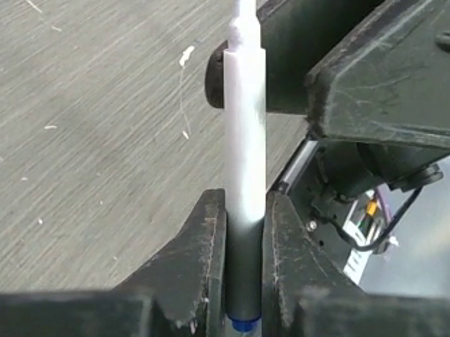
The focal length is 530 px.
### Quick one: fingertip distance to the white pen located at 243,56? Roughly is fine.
0.05 m

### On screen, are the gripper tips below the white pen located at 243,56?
yes

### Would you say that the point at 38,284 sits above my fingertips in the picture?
no

